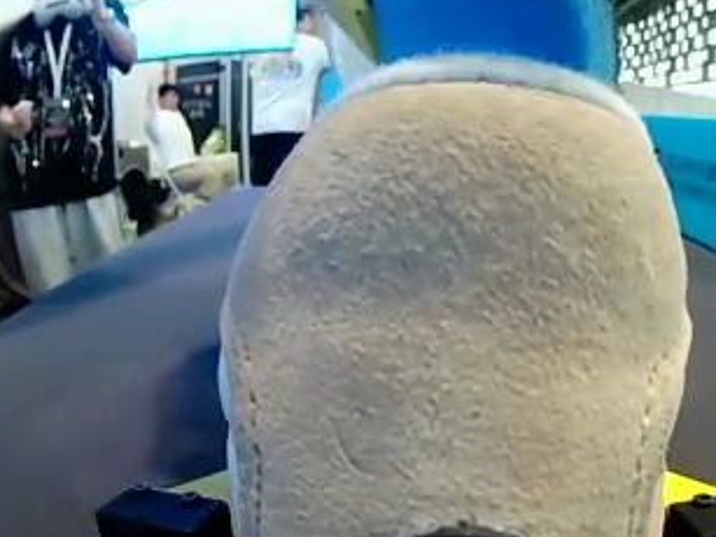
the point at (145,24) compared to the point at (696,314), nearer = the point at (696,314)
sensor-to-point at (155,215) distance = 3.65 m
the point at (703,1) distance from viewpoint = 5.03 m
